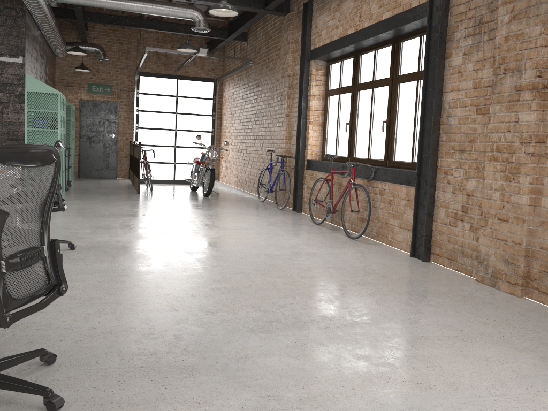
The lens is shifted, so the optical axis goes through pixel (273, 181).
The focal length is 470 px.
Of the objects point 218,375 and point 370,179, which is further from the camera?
point 370,179

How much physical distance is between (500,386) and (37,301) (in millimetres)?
2853

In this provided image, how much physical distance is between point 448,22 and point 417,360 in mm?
3493

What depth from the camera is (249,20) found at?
371 inches

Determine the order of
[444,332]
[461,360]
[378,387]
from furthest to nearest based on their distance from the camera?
1. [444,332]
2. [461,360]
3. [378,387]

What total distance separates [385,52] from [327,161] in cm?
183

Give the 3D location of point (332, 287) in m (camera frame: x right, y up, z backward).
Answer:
(0.47, -0.86, -3.86)

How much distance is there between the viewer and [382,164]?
20.5 feet

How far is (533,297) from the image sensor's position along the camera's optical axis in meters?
3.74

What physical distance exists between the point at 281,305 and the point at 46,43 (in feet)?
30.9

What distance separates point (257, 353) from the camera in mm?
2564

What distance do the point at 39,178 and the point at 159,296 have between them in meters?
1.67

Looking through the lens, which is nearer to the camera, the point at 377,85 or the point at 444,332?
the point at 444,332

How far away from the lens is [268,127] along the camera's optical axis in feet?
32.3

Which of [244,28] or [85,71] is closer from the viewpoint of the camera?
[244,28]

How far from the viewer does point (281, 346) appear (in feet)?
8.75

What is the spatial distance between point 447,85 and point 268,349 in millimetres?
3334

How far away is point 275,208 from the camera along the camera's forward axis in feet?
27.9

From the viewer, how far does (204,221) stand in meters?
6.72

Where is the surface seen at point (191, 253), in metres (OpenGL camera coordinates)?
(-0.83, -0.73, -4.76)

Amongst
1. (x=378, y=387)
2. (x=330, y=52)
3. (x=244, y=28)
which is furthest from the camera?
(x=244, y=28)

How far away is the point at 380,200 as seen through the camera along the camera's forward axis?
5.84 m

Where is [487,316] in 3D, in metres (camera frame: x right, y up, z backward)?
(1.50, -0.95, -3.33)
